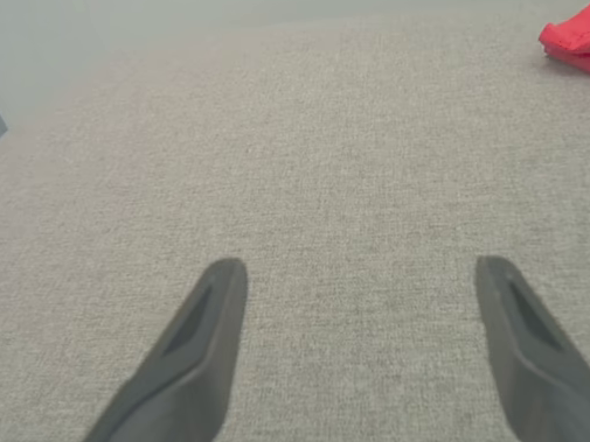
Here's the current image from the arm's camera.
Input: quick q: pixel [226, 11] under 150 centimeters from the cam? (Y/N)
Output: Y
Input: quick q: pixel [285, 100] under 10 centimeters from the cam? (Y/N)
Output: N
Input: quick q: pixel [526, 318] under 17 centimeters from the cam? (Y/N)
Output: Y
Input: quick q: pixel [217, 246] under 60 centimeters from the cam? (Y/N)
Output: Y
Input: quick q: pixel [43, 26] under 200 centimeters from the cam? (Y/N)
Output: Y
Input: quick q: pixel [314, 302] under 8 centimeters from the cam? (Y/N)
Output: N
